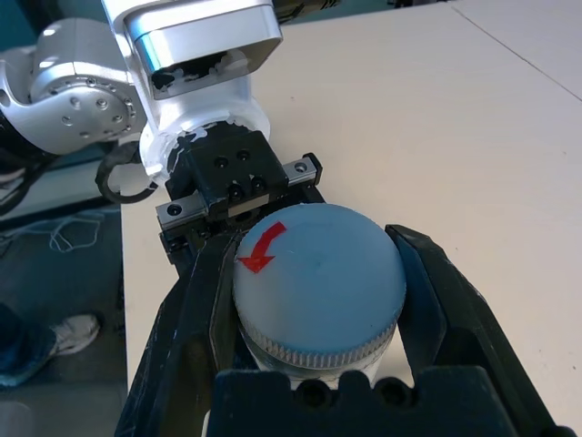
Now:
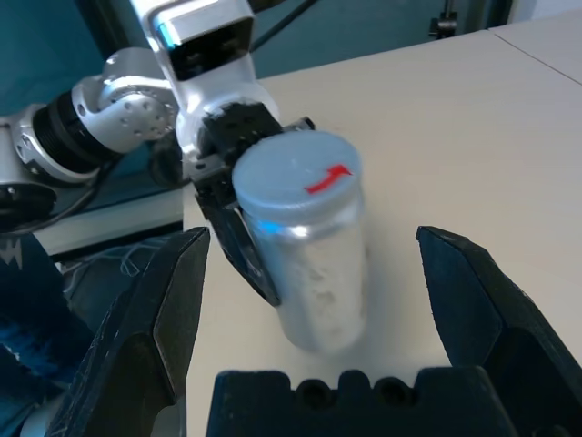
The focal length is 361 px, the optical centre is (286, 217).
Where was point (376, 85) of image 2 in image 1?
[341, 63]
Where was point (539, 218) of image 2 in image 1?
[502, 219]
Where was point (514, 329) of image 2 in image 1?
on the gripper
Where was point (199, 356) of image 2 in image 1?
hidden
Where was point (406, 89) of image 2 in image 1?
[372, 71]
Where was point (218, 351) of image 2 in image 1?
hidden
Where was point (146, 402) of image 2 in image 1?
on the gripper
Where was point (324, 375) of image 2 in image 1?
hidden
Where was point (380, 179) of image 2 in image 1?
[349, 172]
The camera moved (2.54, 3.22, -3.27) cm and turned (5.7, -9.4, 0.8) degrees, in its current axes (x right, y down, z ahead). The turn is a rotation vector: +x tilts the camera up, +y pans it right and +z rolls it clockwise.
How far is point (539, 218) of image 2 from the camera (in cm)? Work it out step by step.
Match in image 1: (502, 219)
Lens distortion: small
Corrected for the turn = (502, 219) rotated by (-5.7, 9.4, -0.8) degrees = (594, 254)
Parallax in x = 594 − 539 = 55 px
Pixels from centre = 594 − 286 = 308 px
Depth = (focal length × move right − pixels from centre × move ahead) ÷ parallax = (361 × 2.54 − 308 × (-3.27)) ÷ 55 = (916.94 − (-1007.16)) ÷ 55 = 1924.1 ÷ 55 = 35.0 cm
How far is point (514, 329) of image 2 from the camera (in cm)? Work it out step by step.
Match in image 1: it moves with the camera, so can't triangulate
Depth ≈ 7.3 cm
